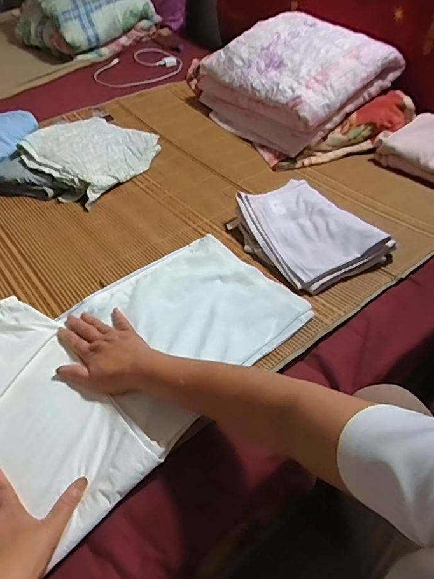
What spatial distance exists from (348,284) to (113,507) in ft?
1.603

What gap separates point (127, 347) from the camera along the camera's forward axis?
21.86 inches

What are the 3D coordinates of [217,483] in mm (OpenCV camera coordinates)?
(0, 239, 504)

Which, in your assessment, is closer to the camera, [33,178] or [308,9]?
[33,178]

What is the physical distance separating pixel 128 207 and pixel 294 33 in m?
0.690

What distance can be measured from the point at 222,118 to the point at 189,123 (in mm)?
120

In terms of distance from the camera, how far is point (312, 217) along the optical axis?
2.582 feet

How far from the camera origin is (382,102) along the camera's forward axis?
3.434ft

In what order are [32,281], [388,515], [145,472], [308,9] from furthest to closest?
[308,9], [32,281], [145,472], [388,515]

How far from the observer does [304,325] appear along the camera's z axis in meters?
0.637

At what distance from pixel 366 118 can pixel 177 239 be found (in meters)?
0.618

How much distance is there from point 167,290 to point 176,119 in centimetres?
68.3

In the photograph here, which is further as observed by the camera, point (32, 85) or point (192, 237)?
point (32, 85)

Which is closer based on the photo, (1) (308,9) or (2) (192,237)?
(2) (192,237)

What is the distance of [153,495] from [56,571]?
11.6 centimetres

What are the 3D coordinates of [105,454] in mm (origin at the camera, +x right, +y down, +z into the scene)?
(-133, 198, 489)

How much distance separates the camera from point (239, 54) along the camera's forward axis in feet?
3.657

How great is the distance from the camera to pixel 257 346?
1.996 ft

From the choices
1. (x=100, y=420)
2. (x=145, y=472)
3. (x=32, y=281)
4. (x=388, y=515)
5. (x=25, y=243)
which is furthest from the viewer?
(x=25, y=243)

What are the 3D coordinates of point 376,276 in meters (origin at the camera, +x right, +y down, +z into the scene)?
(0.275, -0.022, 0.706)

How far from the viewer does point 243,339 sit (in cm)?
61.4

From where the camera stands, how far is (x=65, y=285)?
0.707 meters

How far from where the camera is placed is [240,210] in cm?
83.1
